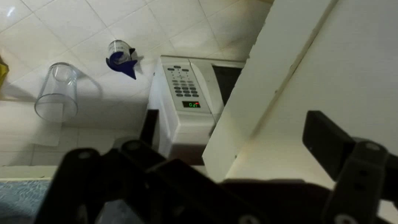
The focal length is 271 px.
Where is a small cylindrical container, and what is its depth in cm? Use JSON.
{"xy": [120, 47], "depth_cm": 63.6}
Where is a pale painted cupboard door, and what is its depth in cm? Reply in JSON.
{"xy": [265, 80], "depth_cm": 30.9}
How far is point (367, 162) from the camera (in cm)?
9.8
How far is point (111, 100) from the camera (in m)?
0.775
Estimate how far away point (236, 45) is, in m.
0.744
